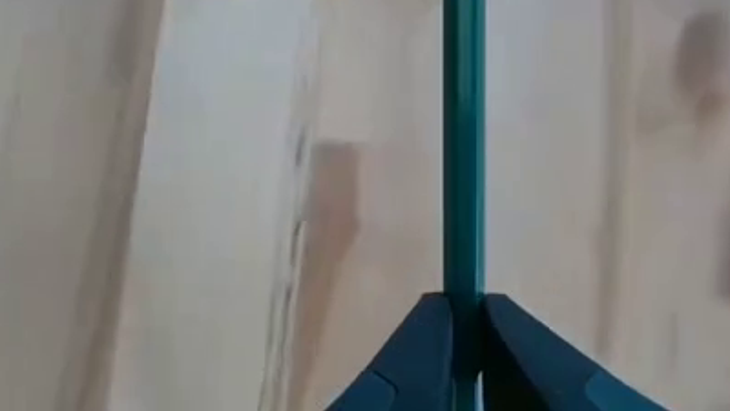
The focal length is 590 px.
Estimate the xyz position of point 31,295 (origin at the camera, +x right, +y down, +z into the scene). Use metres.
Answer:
(-0.082, 0.022, 0.153)

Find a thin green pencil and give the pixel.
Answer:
(462, 90)

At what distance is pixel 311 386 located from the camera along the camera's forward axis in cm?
15.3

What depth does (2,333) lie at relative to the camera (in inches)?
5.98

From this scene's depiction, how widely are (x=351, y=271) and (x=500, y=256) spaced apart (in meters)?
0.041

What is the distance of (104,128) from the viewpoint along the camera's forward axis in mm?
159

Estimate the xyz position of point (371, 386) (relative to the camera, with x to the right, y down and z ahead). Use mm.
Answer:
(1, 22, 71)

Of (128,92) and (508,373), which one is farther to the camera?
(128,92)

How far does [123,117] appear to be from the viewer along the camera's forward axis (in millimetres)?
160

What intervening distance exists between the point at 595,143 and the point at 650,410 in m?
0.114

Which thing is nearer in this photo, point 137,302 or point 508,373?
point 508,373

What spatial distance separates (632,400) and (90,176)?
140 mm

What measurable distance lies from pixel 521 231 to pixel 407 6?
0.070m

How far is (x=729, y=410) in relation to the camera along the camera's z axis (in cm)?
15.6

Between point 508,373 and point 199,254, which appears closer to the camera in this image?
point 508,373

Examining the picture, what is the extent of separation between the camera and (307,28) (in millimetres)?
164

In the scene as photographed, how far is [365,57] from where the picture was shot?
164 millimetres

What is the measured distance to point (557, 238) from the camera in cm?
16.0
